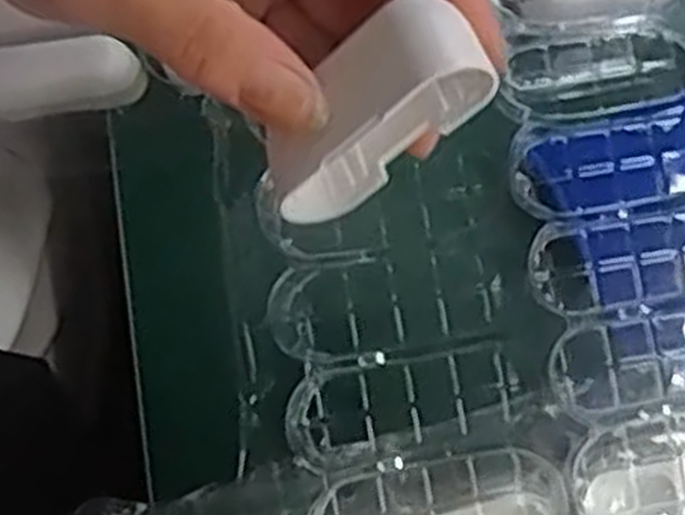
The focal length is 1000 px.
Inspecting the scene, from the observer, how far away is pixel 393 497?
308mm

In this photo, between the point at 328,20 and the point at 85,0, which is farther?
the point at 328,20

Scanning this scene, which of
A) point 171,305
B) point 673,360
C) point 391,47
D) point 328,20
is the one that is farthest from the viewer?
point 171,305

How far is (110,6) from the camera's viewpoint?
0.227 meters

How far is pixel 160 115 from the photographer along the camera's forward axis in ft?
1.356

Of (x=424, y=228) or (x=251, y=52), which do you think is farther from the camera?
(x=424, y=228)

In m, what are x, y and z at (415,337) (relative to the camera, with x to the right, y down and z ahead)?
(0.023, 0.024, 0.310)

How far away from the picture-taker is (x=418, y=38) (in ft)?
0.718

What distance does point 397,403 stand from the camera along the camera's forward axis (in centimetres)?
31.0

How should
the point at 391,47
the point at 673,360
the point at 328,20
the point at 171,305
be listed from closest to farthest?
1. the point at 391,47
2. the point at 328,20
3. the point at 673,360
4. the point at 171,305

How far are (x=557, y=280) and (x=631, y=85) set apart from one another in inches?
2.71

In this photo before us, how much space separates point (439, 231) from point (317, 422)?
0.070 metres

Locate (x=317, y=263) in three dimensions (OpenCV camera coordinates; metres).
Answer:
(-0.007, 0.002, 0.312)

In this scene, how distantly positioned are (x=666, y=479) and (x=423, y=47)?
17.3 centimetres

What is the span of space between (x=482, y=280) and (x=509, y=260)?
0.035 ft

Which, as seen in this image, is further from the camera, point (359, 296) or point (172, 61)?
point (359, 296)

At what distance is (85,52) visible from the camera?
15.82 inches

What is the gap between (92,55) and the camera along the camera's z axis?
40.1cm

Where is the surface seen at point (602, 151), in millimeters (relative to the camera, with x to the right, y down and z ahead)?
(84, -34, 317)

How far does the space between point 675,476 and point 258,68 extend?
18.8 cm

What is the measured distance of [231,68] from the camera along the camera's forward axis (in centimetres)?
22.8

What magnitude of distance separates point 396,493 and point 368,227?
0.081m

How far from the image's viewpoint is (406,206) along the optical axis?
1.036 ft
